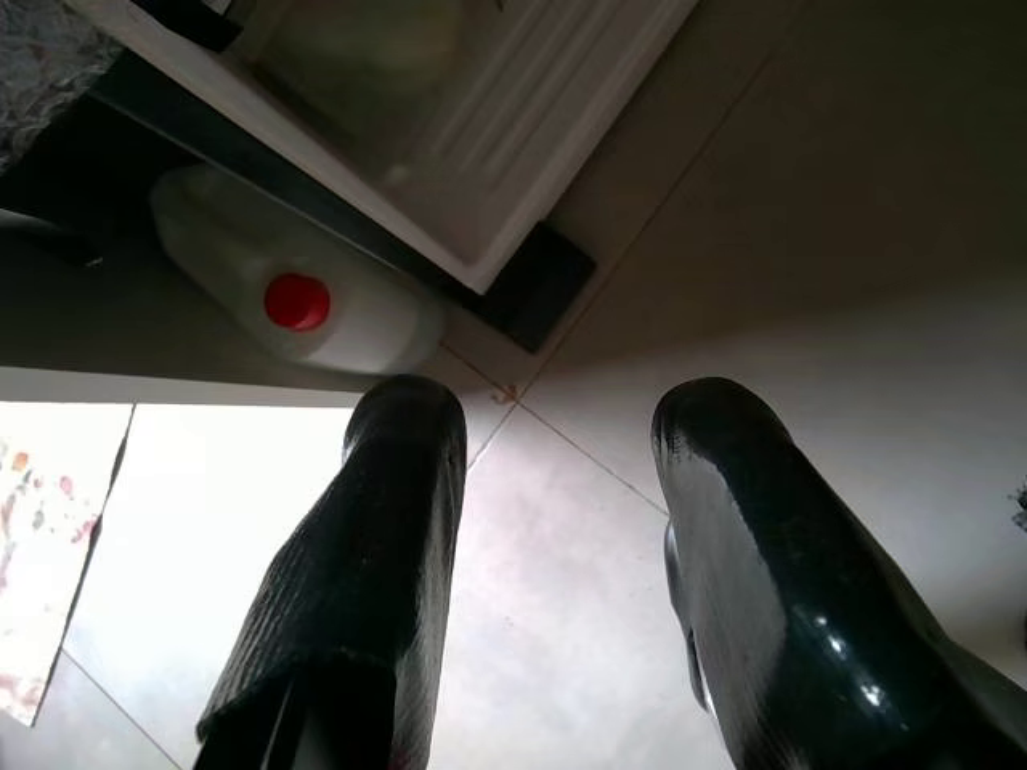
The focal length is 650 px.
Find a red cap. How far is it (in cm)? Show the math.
Location: (297, 297)
Edges: (263, 302), (329, 302)
Span in pixels = 329 - 263 = 66 px
Actual span ≈ 4.4 cm
Distance = focal length * actual span / span in pixels = 650 * 4.4 / 66 = 43.3 cm
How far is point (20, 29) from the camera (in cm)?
15.6
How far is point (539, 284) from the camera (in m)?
0.62
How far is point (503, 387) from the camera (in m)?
0.67
